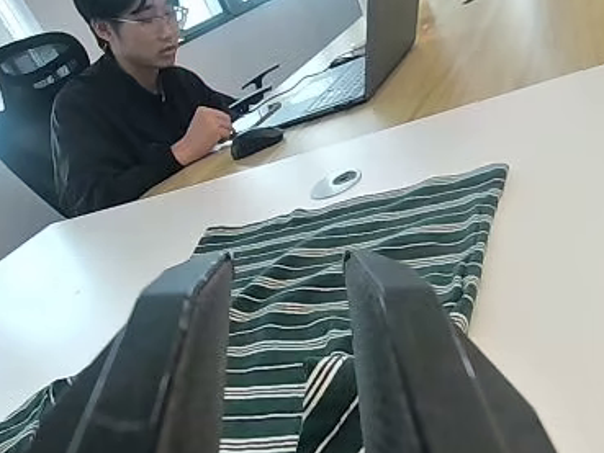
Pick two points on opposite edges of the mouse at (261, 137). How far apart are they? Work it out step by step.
True span ≈ 9.3 cm
Edge pixels: (231, 150), (281, 130)
Span in pixels = √((281 - 231)² + (150 - 130)²) = 54 px
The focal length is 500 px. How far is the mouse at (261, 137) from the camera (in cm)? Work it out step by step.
Depth = focal length · true span / span in pixels = 500 · 9.3 / 54 = 86.1 cm
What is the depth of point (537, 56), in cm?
56.8
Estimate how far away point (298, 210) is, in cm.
47.6
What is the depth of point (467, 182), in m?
0.38
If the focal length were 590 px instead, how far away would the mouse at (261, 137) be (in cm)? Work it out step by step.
Depth = focal length · true span / span in pixels = 590 · 9.3 / 54 = 101.6 cm
